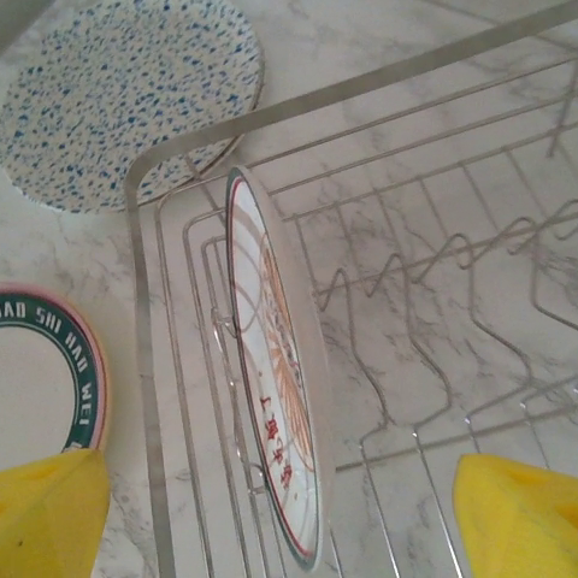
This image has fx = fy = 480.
[INFO] offset to the speckled plate at x=128, y=98, gripper frame: 0.140 metres left; 0.054 metres up; 0.390 metres forward
